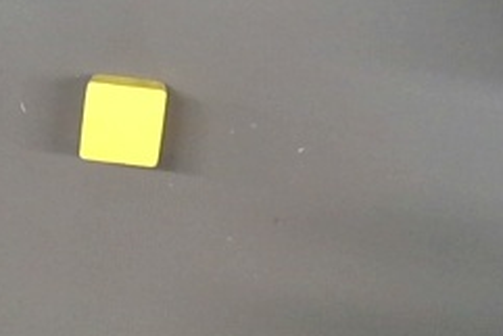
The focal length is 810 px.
The yellow block: how wide?
About 4.9cm.
